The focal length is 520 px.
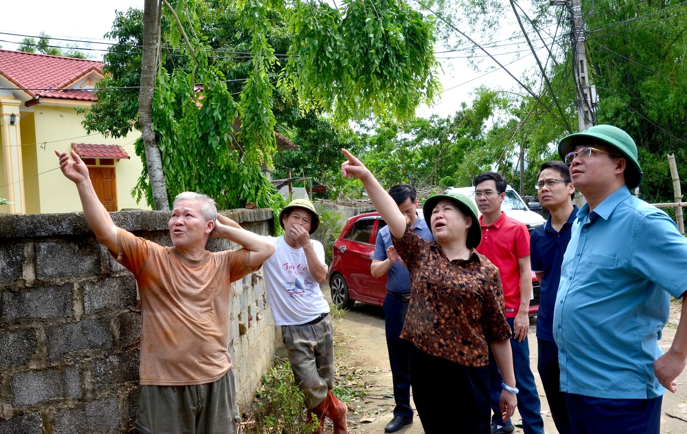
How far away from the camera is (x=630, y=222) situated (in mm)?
2146

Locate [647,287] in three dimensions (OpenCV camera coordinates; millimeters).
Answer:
(1240, 288, 2127)

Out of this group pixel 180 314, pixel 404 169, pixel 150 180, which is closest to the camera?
pixel 180 314

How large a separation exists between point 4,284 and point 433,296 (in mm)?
2145

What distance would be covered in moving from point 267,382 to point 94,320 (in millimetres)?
2589

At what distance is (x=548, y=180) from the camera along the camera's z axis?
358 centimetres

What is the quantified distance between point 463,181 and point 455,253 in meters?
19.2

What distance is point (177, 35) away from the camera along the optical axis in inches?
237

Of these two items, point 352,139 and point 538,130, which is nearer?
point 538,130

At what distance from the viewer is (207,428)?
2.79 metres

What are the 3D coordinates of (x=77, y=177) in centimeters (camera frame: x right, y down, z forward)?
(-123, -18, 240)

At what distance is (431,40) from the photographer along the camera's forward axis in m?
5.39

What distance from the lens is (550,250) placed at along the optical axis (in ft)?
11.9

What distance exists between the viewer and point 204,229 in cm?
284

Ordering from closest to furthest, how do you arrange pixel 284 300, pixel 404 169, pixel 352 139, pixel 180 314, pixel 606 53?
pixel 180 314 → pixel 284 300 → pixel 606 53 → pixel 352 139 → pixel 404 169

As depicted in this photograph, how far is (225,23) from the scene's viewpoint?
1393cm

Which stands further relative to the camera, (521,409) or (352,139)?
(352,139)

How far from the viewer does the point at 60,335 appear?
2.73 metres

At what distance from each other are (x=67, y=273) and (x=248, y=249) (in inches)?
37.4

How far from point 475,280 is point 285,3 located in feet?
14.8

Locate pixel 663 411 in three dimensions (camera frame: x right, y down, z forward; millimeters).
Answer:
(2852, 1736, 4645)

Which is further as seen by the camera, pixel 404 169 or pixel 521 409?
pixel 404 169

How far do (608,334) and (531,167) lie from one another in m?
19.8
